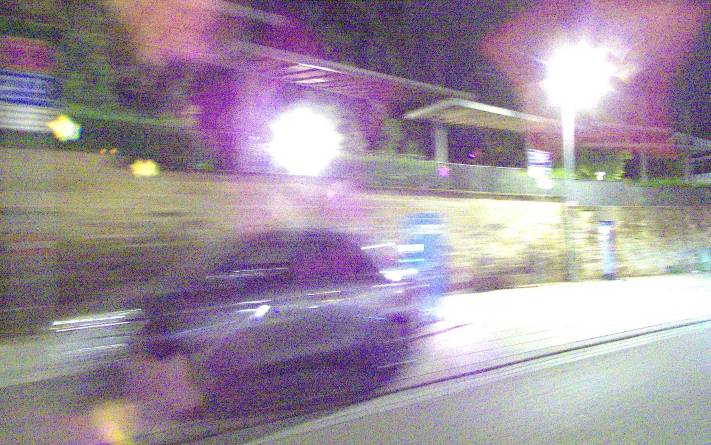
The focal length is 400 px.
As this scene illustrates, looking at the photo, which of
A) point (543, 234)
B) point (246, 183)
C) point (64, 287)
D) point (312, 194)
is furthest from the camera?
point (543, 234)

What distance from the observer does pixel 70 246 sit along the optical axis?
600 cm

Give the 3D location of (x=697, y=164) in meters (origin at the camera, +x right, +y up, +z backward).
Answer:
(35.44, 5.81, -40.22)

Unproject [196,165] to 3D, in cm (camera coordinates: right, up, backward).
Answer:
(-323, 112, -833)

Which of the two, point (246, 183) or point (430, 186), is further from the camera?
point (430, 186)

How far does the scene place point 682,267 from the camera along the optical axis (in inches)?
615

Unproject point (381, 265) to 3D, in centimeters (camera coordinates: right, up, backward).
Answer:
(29, -48, -454)

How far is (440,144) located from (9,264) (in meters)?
11.5

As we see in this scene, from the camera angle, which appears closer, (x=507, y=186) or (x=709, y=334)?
(x=709, y=334)

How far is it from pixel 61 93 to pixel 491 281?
977 cm

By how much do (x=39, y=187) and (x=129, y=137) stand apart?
221cm

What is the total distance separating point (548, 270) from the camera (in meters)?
12.0

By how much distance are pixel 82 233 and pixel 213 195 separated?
198cm

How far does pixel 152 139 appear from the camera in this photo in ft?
25.5

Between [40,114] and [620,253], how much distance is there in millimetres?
16076

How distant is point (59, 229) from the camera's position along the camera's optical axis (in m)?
5.96

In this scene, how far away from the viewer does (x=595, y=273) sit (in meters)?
13.0

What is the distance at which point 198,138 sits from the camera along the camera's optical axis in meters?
8.45

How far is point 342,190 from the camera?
28.0 ft

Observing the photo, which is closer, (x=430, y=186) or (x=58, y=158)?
(x=58, y=158)

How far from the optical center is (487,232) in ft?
35.4

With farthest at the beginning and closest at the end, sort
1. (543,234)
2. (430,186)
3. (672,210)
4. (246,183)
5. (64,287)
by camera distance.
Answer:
(672,210) → (543,234) → (430,186) → (246,183) → (64,287)

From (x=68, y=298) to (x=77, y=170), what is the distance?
1800 mm
